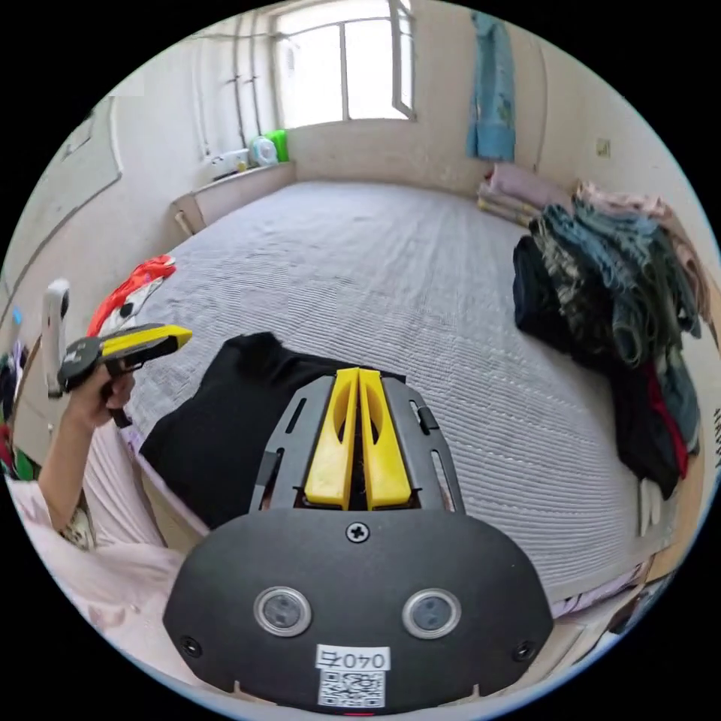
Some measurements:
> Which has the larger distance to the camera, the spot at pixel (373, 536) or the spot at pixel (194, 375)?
the spot at pixel (194, 375)
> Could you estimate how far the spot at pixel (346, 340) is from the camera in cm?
35.0 cm
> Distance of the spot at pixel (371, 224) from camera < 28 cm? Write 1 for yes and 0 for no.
0
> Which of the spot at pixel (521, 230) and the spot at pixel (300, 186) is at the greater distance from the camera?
the spot at pixel (300, 186)
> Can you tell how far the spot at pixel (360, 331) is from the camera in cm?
36.4 cm
